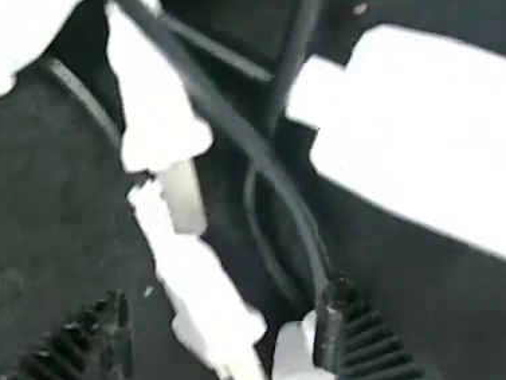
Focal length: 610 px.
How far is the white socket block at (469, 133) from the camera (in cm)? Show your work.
Physical size: about 2.9 cm
Endpoints: (434, 229), (499, 56)
Apparent size = sqrt((499 - 434)^2 + (229 - 56)^2) = 185 px
Distance from the camera = focal length * physical size / apparent size = 610 * 2.9 / 185 = 9.6 cm
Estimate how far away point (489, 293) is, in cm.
13.8
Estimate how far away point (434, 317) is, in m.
0.143
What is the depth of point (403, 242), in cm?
13.3
